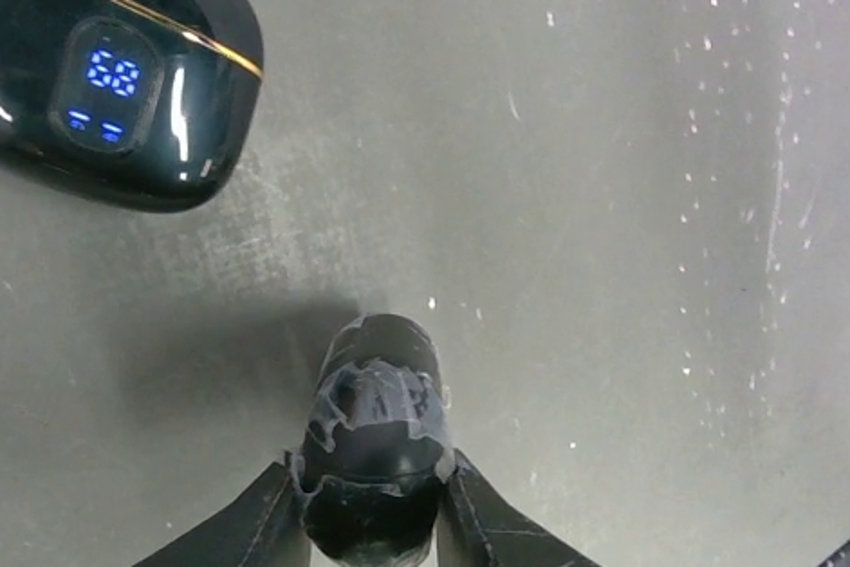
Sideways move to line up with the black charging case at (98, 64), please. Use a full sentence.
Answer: Measured sideways from the fingers, the position of the black charging case is 4.3 centimeters left.
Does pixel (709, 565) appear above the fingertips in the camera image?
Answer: No.
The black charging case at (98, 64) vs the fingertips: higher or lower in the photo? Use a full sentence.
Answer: In the photo, the black charging case at (98, 64) appears higher than the fingertips.
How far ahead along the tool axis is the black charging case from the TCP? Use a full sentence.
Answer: The approach-axis offset between the TCP and the black charging case is 2.5 centimeters.
